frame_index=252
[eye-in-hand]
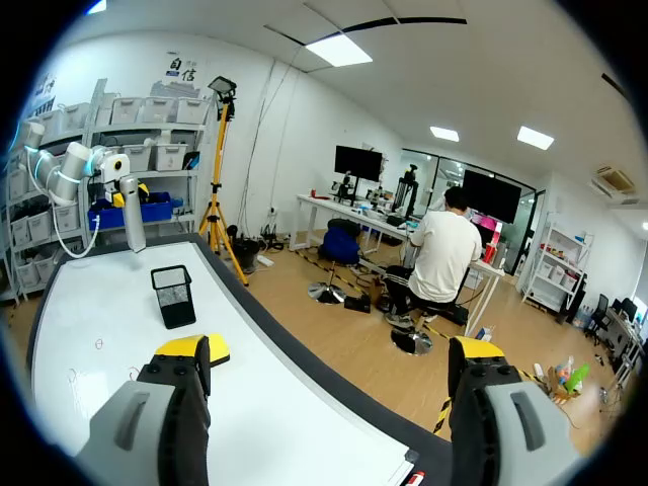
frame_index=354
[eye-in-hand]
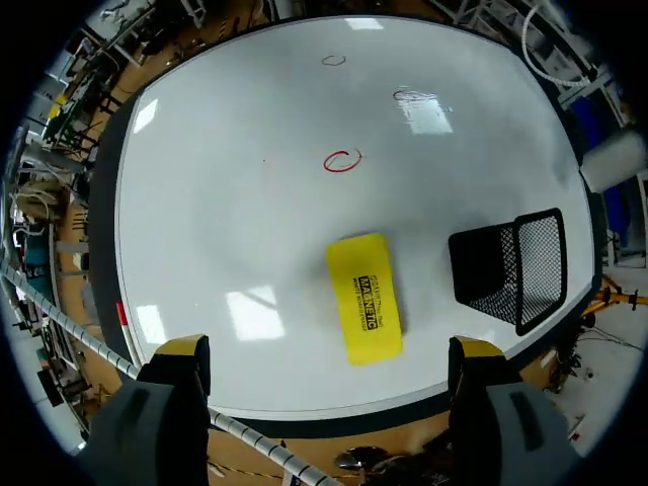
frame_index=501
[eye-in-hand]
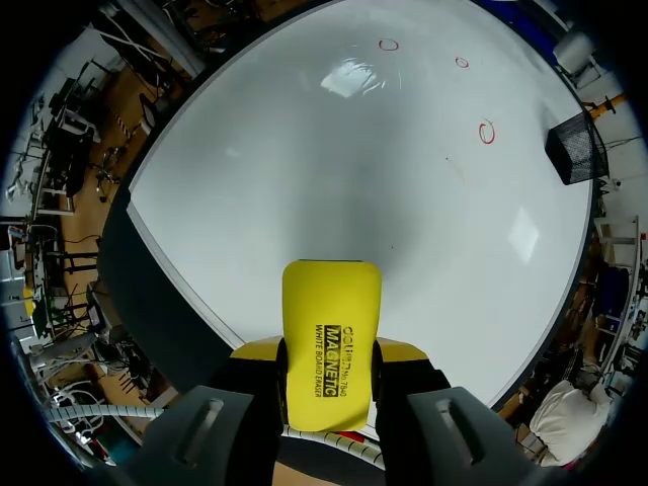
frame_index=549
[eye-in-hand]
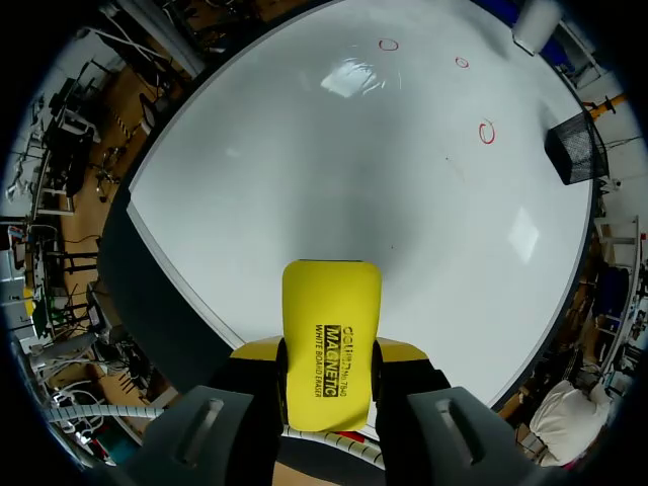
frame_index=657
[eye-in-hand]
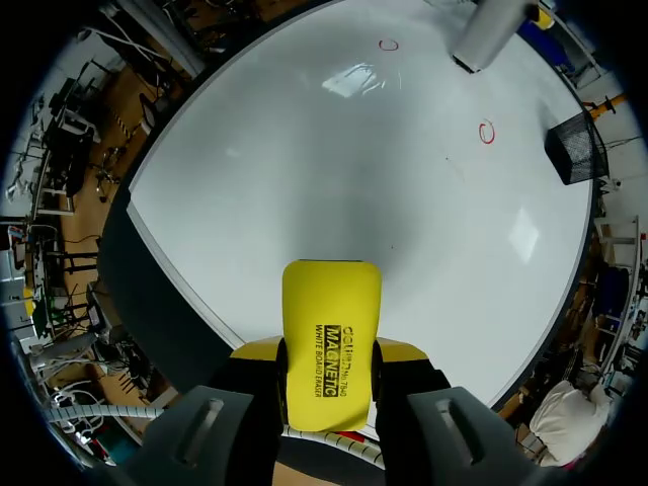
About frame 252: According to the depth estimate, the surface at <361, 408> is 0.9 ft from the camera.
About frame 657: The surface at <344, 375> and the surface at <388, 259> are 0.4 ft apart.
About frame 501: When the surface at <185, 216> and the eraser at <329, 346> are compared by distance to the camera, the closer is the eraser at <329, 346>.
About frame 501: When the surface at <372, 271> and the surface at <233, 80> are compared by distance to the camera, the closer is the surface at <372, 271>.
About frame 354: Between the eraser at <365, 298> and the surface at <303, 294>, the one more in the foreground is the eraser at <365, 298>.
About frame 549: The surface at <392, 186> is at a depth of 0.6 ft.
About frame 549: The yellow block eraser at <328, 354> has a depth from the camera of 0.3 ft.
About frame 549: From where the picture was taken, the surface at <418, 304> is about 0.6 ft away.
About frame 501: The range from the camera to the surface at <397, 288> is 0.6 ft.
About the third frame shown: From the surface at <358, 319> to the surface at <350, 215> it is 0.3 ft.
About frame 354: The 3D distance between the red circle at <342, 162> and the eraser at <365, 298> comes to 0.4 ft.
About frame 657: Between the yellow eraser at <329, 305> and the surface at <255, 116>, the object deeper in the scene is the surface at <255, 116>.
